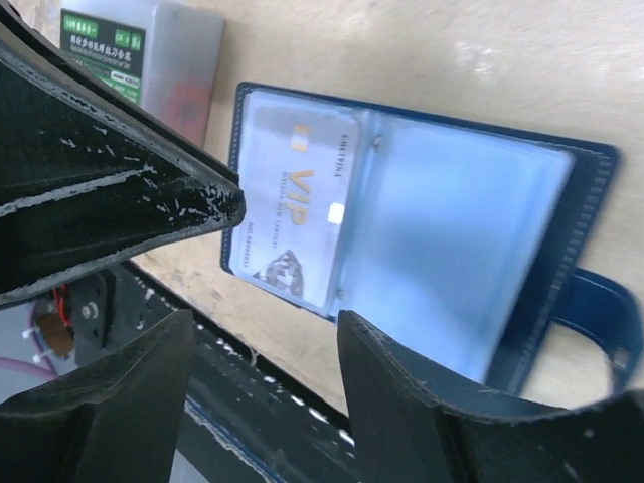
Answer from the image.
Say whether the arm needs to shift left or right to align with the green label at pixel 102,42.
Left, no doubt.
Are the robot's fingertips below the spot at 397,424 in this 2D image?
No.
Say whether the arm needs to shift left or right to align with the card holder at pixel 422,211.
Right, no doubt.
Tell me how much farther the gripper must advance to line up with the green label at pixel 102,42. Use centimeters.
14.0cm forward.
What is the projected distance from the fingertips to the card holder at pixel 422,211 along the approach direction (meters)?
It's 0.042m.
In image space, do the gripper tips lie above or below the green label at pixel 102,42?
The gripper tips appear below the green label at pixel 102,42 in the camera image.
